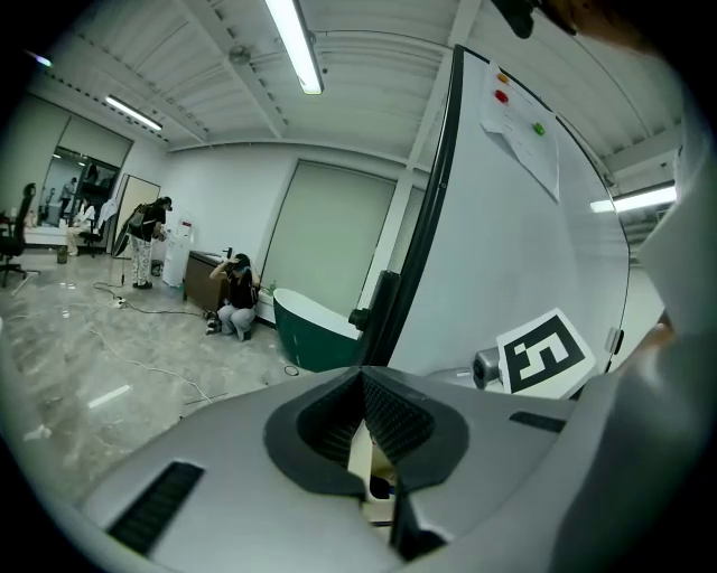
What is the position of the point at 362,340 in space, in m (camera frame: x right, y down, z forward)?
(0.004, 0.058, 0.176)

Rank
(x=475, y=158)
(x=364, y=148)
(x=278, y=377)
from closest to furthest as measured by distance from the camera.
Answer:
(x=475, y=158), (x=278, y=377), (x=364, y=148)

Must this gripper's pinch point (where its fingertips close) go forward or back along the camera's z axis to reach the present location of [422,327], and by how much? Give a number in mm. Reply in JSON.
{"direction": "forward", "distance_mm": 75}

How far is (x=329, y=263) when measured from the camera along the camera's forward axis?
7.725 ft

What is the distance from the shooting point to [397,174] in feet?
6.91

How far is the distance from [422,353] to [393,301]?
0.08 metres

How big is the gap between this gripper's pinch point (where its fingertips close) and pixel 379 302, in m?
0.07

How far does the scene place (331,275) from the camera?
2369 millimetres

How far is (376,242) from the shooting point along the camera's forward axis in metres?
2.29

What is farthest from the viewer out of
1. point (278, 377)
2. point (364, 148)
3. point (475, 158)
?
point (364, 148)

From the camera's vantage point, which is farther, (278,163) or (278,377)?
(278,163)

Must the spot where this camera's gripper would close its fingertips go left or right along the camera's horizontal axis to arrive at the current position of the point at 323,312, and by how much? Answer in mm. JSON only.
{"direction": "left", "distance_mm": 472}

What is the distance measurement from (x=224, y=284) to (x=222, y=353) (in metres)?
0.91

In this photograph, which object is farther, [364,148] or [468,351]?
[364,148]

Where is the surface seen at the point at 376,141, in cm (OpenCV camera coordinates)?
(24.6, -200.0, 190.3)

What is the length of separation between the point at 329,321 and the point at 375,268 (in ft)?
3.00

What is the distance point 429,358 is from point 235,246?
3.06 metres

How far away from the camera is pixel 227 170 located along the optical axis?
2190 mm

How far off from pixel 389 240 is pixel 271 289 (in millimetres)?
1875

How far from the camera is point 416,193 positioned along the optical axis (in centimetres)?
210.8

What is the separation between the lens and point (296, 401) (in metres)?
0.07

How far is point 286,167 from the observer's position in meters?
2.20

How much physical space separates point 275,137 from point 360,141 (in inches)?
52.57

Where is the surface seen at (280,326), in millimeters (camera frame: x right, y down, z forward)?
(-815, 416, 1639)

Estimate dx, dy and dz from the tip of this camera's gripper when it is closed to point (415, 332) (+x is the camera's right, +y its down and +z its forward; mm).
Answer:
(56, 0, 75)

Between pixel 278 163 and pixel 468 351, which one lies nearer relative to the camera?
pixel 468 351

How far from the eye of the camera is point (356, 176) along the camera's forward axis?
2.22 meters
